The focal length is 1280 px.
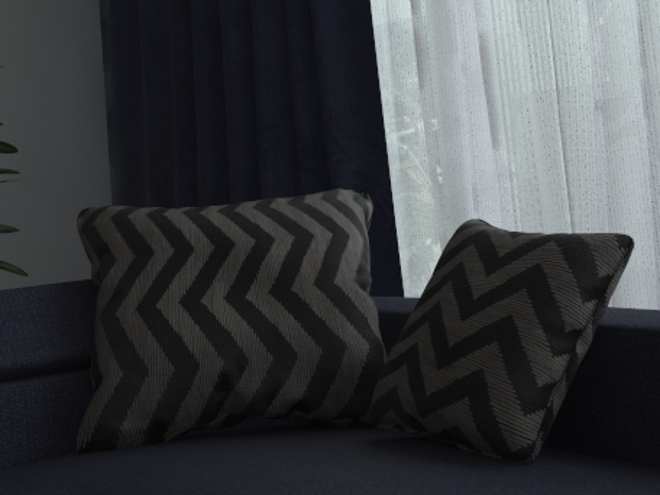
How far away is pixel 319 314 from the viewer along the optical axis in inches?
93.1

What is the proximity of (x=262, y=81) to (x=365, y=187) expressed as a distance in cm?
51

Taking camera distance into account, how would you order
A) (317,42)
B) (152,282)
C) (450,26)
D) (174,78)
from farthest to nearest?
1. (174,78)
2. (317,42)
3. (450,26)
4. (152,282)

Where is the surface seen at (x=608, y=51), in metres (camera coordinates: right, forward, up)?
(0.61, 2.77, 0.43)

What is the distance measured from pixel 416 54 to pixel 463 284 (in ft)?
4.11

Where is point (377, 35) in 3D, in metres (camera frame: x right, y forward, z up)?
(0.13, 3.47, 0.58)

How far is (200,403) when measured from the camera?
2327 millimetres

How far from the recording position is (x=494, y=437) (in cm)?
195

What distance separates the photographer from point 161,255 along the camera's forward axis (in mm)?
2428

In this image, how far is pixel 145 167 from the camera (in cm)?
453

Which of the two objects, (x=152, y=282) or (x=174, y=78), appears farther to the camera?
(x=174, y=78)

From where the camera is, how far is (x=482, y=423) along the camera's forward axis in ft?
6.45

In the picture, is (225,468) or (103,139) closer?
(225,468)

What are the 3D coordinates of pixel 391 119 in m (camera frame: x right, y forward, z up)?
(0.17, 3.48, 0.35)

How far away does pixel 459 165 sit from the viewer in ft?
10.7

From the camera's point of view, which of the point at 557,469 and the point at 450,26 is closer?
the point at 557,469

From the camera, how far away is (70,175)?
4606 millimetres

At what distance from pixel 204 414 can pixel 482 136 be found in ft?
3.84

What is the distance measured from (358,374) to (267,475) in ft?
1.49

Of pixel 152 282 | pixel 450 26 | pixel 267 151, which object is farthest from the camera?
pixel 267 151

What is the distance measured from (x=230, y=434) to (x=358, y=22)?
1426 mm

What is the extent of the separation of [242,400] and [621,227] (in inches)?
38.3

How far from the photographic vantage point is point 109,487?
2.03 meters
